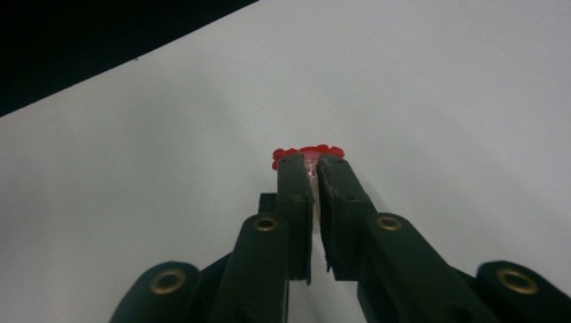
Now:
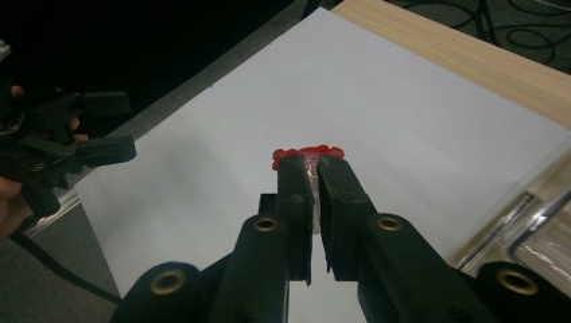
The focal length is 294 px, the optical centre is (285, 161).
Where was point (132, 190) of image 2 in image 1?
[74, 189]
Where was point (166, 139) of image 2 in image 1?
[175, 86]
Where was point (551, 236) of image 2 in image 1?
out of view
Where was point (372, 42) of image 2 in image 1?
out of view
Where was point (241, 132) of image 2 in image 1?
[356, 99]
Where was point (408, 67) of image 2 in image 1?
out of view
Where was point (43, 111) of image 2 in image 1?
out of view
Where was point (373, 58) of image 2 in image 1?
out of view
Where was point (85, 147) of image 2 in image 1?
moved
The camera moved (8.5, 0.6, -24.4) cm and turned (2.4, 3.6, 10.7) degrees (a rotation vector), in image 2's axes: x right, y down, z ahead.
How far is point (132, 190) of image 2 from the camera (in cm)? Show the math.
In image 1: (74, 189)
Lens distortion: small
Without the rotation = (74, 189) rotated by (-2.4, -3.6, -10.7) degrees = (54, 246)
Disparity in x = 54 − 132 = -78 px
Pixels from centre = 54 − 285 = -231 px
Depth = (focal length × move right − pixels from centre × move ahead) / disparity = (294 × 8.5 − (-231) × (-24.4)) / (-78) = (2499 − 5636.4) / (-78) = -3137.4 / (-78) = 40.2 cm
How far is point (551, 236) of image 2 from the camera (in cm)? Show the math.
In image 1: out of view, so can't triangulate
Depth by eye ≈ 17.2 cm
